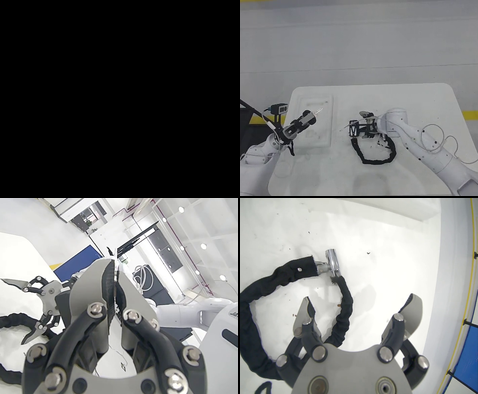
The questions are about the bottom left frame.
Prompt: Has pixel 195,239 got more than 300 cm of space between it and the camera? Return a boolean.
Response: true

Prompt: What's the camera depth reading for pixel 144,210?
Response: 668 cm

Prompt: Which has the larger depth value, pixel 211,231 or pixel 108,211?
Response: pixel 108,211

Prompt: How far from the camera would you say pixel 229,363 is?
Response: 38 cm

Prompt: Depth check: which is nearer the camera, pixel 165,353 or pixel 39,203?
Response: pixel 165,353

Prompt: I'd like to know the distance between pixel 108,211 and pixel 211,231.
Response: 412 cm

